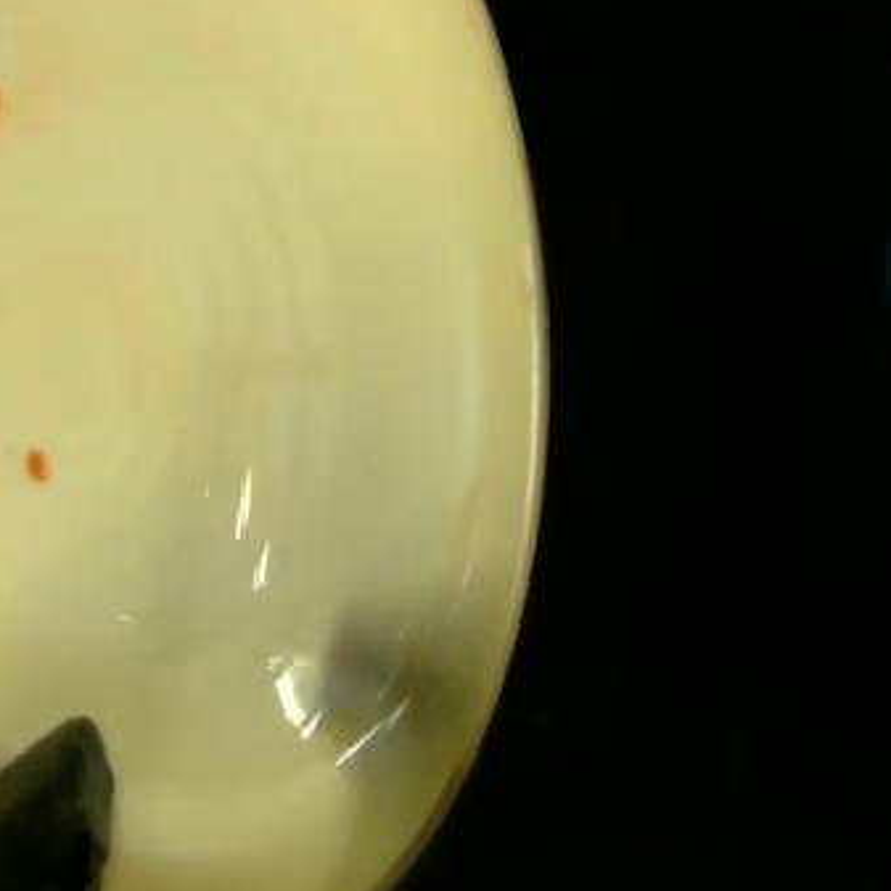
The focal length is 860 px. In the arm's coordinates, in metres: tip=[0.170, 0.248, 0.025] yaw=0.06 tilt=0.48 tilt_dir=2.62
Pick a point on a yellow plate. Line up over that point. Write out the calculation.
Yellow plate: pixel (122, 297)
Where the gripper would land: (469, 654)
Gap right in the image ≈ -0.052 m
Gap up in the image ≈ 0.053 m
Image right, in the arm's axes = (cos(yaw), sin(yaw)) = (cos(0.06), sin(0.06)) = (0.998, 0.060)
Image up, in the arm's axes = (-sin(yaw), cos(yaw)) = (-0.060, 0.998)
Move = gap right * image right + gap up * image up = -0.052 * (0.998, 0.060) + 0.053 * (-0.060, 0.998) = (-0.055, 0.050) m
Target = tip + move = (0.170, 0.248) + (-0.055, 0.050) = (0.115, 0.298) m
Length of the move = sqrt((-0.055)^2 + 0.050^2) = 0.074 m
Already lined up (within 0.02 m)? 0.074 >= 0.02, so no
